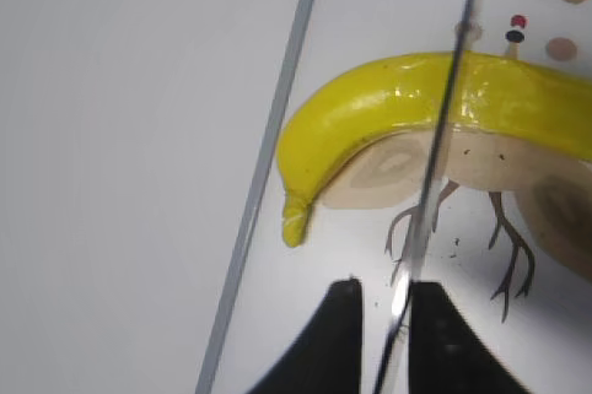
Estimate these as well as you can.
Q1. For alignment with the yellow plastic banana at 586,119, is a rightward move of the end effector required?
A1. yep

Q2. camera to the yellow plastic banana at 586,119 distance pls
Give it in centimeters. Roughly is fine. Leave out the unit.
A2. 24

